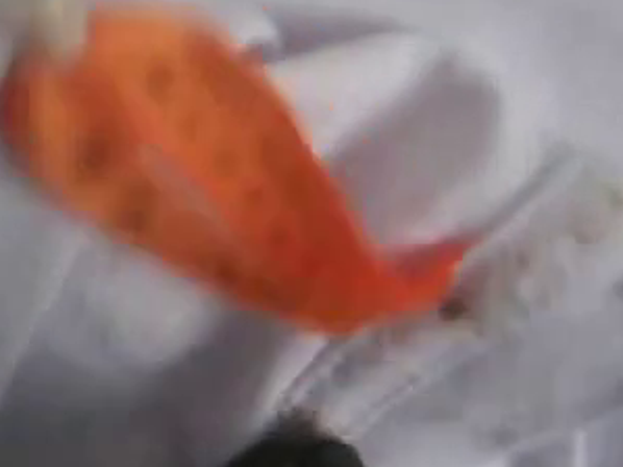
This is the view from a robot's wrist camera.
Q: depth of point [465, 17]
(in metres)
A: 0.115
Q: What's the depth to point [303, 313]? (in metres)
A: 0.111
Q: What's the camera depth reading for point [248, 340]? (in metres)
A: 0.111
